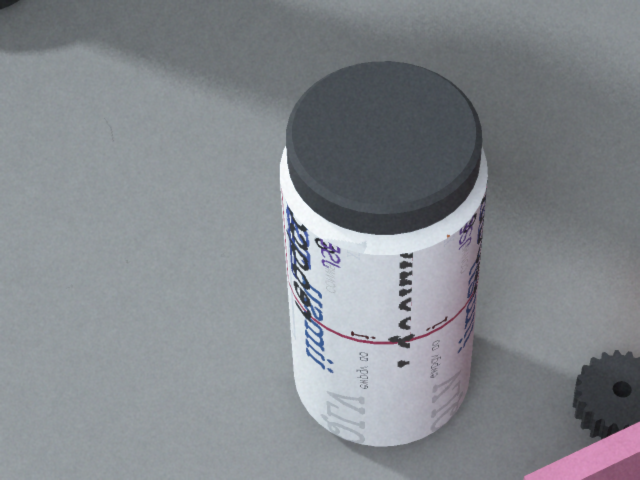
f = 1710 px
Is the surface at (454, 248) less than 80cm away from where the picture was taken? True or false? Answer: true
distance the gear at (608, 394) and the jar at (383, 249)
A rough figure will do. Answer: approx 15cm
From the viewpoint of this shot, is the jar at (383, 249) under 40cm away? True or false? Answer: false
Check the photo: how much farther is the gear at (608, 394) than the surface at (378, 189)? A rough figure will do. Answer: That's about 11cm.
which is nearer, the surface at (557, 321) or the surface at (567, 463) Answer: Pretty sure it's the surface at (567, 463).
